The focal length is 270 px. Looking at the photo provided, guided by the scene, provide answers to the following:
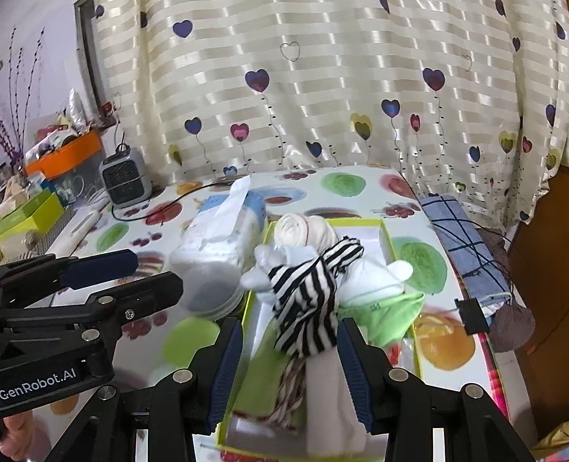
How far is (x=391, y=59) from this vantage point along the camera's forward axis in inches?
19.06

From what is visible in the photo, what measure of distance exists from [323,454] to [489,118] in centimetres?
83.8

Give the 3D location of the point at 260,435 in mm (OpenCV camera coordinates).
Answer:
(-18, 147, 149)

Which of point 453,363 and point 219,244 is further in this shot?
point 219,244

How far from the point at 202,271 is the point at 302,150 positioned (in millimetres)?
521

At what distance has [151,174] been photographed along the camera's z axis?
2.204ft

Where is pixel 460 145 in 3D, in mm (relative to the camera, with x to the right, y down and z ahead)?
(493, -256, 603)

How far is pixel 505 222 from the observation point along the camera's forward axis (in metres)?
0.711

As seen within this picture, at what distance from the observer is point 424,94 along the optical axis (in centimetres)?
55.8

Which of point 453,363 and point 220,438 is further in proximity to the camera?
point 453,363

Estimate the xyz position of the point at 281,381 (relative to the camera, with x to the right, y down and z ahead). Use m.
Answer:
(-0.002, 0.108, 0.169)

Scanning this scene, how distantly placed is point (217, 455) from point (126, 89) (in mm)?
750

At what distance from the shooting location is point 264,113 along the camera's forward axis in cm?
64.8

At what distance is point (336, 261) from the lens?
0.842ft

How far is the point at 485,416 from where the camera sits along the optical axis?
0.045 metres

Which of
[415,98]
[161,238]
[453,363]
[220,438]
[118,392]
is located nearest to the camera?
[118,392]

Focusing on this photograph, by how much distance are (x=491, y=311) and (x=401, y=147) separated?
47.6 centimetres

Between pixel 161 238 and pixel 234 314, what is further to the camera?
pixel 161 238

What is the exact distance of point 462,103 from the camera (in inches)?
20.91

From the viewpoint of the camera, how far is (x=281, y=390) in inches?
6.43

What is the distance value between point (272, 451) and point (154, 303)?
0.432 ft

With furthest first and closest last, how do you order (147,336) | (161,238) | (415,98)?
(415,98), (161,238), (147,336)

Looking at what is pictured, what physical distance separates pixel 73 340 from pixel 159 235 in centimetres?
40.6
